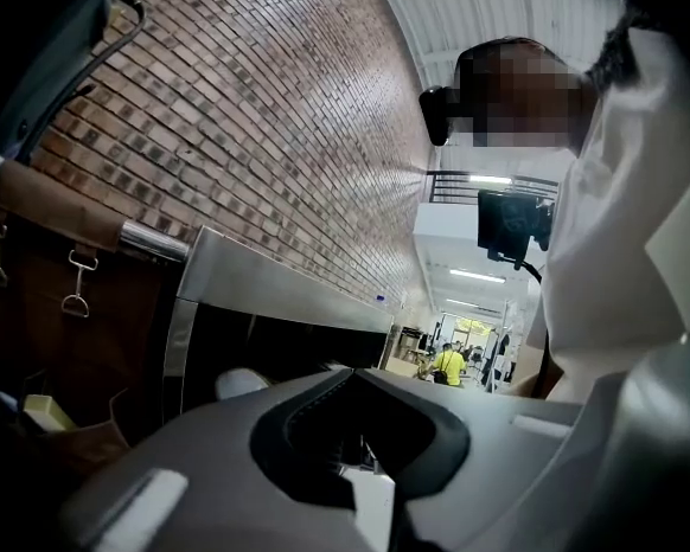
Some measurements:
**Question:** Give the pixel coordinates of a brick wall.
**Answer:** (x=276, y=122)

**Question:** Which is nearest the camera out of the surface at (x=442, y=158) and the surface at (x=232, y=168)? Reply in plain English.
**Answer:** That would be the surface at (x=232, y=168).

**Question:** What depth would a depth sensor at the camera report for the surface at (x=368, y=225)? A rough figure will do. Reply in plain English.
**Answer:** 59 in, roughly.

